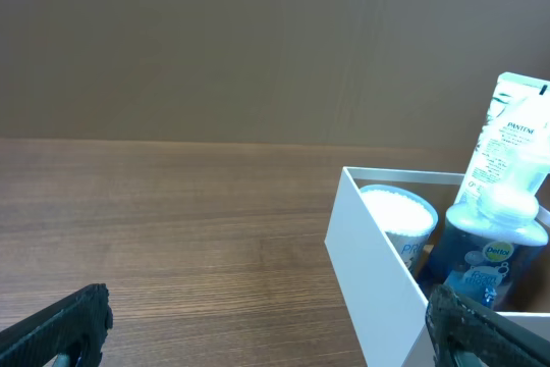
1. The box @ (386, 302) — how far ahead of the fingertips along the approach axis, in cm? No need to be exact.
11
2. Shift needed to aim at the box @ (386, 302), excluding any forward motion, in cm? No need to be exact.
right by 9 / down by 11
